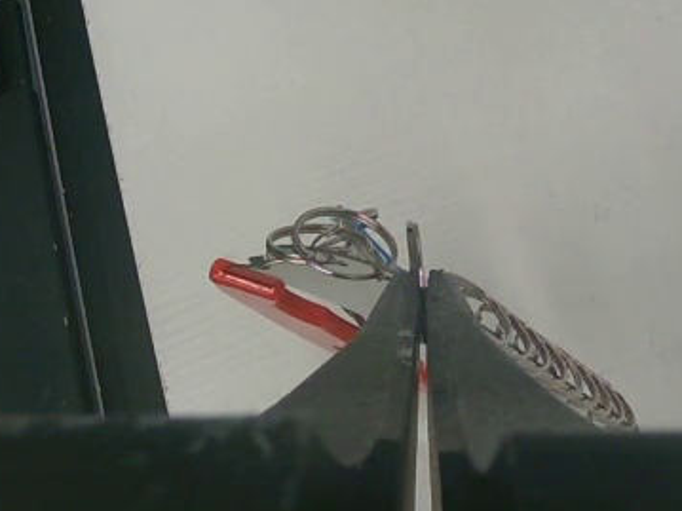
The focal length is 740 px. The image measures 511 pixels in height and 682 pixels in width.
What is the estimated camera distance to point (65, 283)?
15.40 inches

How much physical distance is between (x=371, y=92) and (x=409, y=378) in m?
0.317

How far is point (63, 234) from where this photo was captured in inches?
15.79

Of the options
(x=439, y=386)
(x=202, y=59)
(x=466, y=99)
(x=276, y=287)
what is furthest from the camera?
(x=202, y=59)

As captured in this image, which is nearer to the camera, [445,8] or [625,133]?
[625,133]

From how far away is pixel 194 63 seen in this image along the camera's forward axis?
418 mm

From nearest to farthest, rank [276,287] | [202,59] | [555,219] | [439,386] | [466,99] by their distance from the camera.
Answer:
[439,386] → [276,287] → [555,219] → [466,99] → [202,59]

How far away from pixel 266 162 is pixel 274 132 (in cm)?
1.8

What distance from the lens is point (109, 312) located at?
38.5cm

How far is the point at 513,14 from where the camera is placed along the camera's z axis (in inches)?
15.51

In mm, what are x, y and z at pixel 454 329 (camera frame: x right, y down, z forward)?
(17, 11, 111)

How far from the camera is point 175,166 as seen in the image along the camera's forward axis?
15.80 inches

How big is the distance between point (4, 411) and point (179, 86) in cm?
18.5

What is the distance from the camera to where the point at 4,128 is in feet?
1.383

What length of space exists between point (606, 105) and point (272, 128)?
0.177m

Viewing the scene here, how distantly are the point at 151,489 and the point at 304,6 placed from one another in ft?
1.353

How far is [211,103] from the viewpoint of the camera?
1.341 ft

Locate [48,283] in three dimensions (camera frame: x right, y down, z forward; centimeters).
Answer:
(-14.5, 1.4, 39.1)

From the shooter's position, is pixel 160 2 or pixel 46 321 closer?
pixel 46 321

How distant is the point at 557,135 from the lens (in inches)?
14.54

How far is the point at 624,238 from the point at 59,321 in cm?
28.0

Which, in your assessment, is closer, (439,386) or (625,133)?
(439,386)

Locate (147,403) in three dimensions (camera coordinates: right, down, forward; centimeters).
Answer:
(-9.0, 6.9, 36.8)
